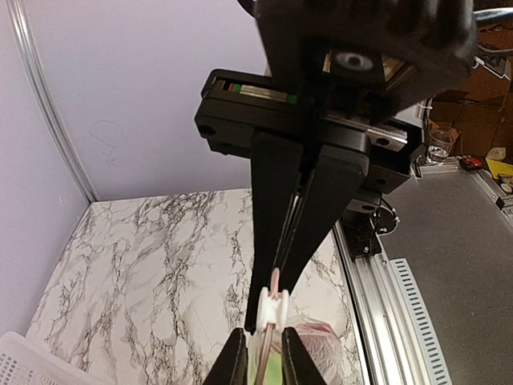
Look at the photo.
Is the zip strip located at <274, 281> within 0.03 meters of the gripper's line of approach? Yes.
